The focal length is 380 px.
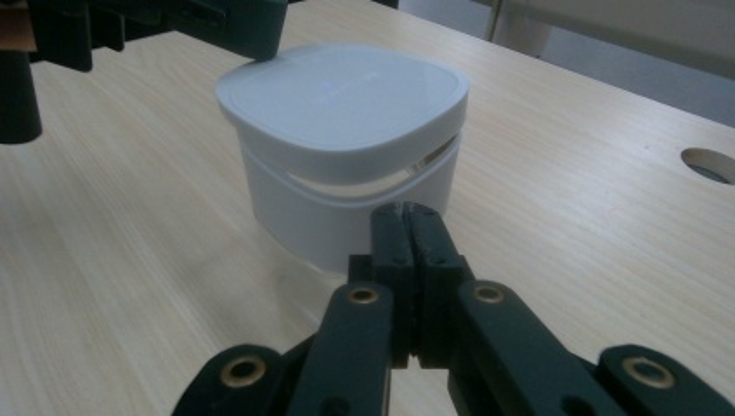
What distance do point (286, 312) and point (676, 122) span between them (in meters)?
0.404

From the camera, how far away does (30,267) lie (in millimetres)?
214

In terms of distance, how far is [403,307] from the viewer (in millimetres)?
78

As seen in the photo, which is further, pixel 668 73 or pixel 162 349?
pixel 668 73

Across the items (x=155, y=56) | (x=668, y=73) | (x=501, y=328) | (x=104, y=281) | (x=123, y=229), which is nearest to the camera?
(x=501, y=328)

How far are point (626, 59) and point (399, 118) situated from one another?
2.521 meters

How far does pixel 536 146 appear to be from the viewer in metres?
0.321

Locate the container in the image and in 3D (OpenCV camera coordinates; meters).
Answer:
(342, 96), at (-0.009, -0.041, 0.137)

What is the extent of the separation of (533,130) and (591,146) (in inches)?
1.99

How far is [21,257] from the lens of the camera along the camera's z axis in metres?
0.219

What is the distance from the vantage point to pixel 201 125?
1.054 ft

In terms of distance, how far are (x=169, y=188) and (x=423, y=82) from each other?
204 mm

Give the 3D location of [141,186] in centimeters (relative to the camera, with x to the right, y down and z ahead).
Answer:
(-16.0, -1.5, 26.5)

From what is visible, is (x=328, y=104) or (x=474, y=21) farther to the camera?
(x=474, y=21)

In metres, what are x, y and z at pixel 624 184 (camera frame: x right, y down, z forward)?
(0.200, -0.018, 0.290)

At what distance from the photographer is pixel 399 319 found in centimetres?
7.8

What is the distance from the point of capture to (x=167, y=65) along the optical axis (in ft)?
1.306

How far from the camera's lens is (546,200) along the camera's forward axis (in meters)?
0.272
